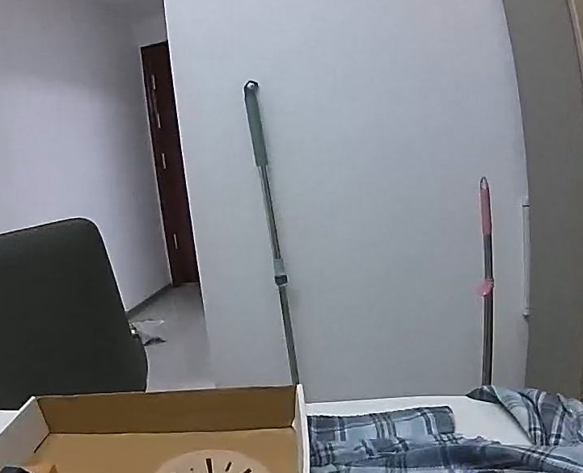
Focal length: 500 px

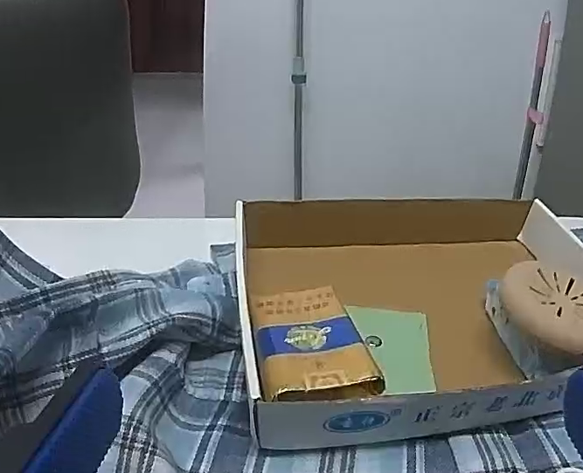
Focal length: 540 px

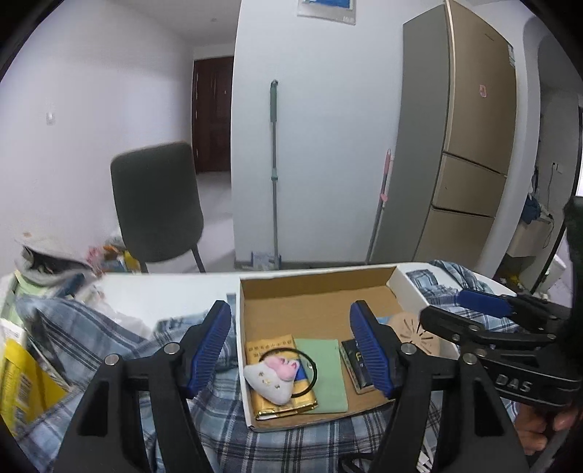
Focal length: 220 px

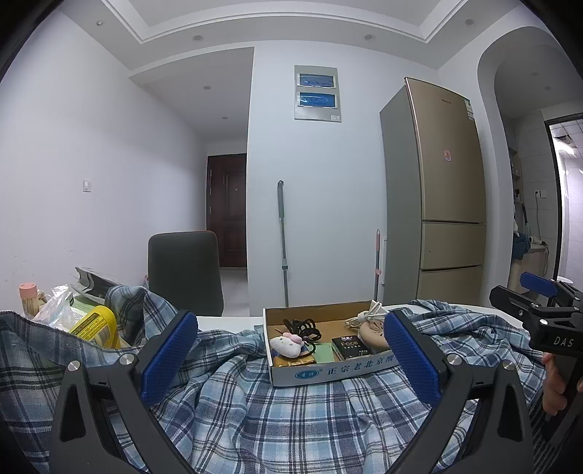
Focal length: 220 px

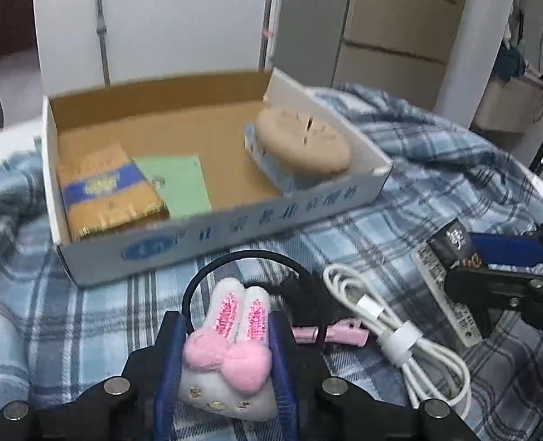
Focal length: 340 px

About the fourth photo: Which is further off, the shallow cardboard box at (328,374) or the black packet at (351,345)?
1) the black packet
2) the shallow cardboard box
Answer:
1
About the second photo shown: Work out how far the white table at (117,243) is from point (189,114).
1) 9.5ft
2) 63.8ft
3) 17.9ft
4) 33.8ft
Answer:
1
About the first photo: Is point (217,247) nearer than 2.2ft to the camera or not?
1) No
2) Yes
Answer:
1
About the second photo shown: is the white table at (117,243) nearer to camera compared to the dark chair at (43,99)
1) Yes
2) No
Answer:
1
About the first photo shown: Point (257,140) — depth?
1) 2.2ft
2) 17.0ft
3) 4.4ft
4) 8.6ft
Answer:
3
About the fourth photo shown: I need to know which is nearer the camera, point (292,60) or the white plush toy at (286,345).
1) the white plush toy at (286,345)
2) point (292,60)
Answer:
1
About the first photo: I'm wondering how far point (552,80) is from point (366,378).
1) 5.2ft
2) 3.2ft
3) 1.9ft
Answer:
2
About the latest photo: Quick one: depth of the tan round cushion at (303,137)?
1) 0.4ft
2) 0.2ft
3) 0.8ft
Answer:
3
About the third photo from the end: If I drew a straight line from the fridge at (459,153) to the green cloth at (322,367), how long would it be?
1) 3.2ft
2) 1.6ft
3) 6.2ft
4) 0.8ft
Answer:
1
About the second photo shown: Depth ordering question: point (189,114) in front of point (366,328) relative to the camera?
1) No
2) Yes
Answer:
1
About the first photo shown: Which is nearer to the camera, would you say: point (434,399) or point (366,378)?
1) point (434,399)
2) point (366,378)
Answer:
1
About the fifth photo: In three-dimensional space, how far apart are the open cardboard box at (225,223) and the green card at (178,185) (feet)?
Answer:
0.2ft
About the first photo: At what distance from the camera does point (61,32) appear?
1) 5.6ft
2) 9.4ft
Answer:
2
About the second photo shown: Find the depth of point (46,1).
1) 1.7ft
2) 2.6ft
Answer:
2
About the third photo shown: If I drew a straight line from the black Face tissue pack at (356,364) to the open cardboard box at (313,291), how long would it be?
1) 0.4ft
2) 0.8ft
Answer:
1
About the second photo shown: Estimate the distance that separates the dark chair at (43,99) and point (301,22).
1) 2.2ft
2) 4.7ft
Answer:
1
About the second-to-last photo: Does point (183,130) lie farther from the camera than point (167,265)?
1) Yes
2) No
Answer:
1
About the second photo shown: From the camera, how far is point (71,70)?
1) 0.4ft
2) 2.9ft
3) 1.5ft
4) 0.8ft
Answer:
2
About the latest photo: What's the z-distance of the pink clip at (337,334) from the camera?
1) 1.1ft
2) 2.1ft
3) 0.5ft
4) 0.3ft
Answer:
3
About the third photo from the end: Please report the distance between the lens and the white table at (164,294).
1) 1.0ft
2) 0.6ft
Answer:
1
